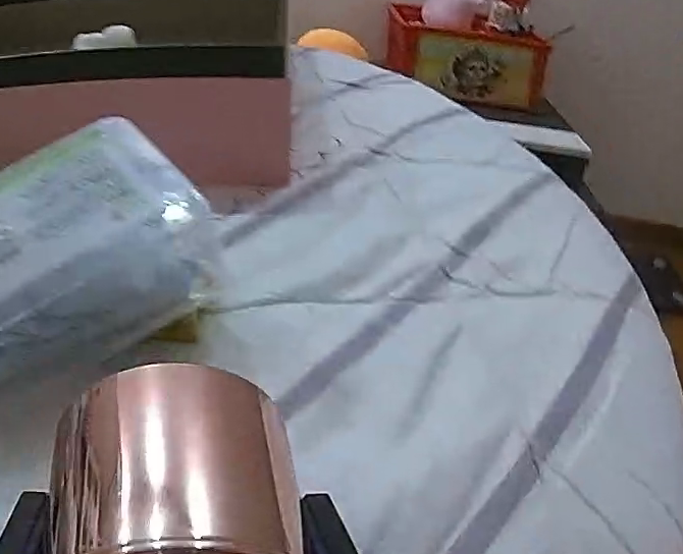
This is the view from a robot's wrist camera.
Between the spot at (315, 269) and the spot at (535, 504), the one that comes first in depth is the spot at (535, 504).
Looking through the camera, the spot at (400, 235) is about 22.8 cm away.
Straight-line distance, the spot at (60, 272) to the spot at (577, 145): 121.5 cm.
